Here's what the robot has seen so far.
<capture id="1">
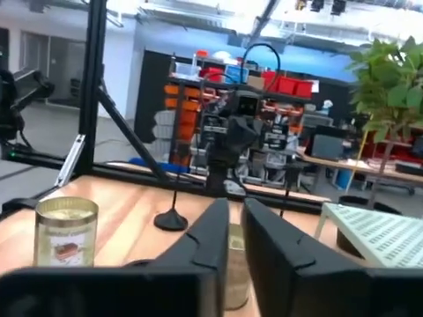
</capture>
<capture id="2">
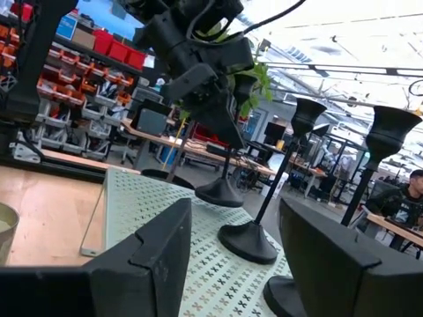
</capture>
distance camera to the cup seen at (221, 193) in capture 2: 39.9 cm
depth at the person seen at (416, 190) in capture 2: 268.7 cm
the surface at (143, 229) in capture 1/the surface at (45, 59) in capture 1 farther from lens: The surface at (45, 59) in capture 1
